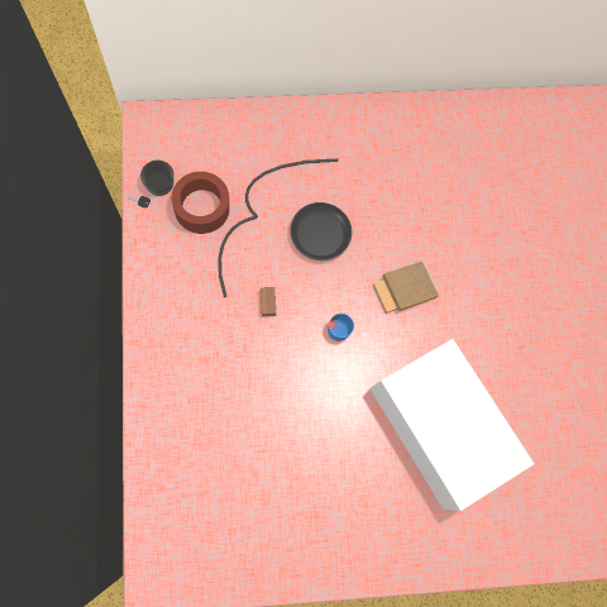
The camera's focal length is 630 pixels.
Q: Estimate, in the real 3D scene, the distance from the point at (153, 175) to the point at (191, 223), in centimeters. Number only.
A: 15
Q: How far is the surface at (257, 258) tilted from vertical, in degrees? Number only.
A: 90
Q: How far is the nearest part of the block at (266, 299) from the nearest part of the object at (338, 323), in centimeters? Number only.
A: 10
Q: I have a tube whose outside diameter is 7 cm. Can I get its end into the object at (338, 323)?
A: No
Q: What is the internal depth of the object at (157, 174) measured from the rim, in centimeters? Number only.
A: 3
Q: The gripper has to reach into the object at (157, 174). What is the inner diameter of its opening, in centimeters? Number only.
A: 6
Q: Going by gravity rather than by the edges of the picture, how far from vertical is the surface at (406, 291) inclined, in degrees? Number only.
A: 79
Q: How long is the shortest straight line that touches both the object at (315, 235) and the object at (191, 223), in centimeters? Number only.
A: 12
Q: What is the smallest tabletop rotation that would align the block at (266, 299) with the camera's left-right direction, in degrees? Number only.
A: 86
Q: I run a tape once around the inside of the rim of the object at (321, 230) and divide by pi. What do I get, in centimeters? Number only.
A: 12
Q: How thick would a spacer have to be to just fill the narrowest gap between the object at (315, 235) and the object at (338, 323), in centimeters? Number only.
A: 11
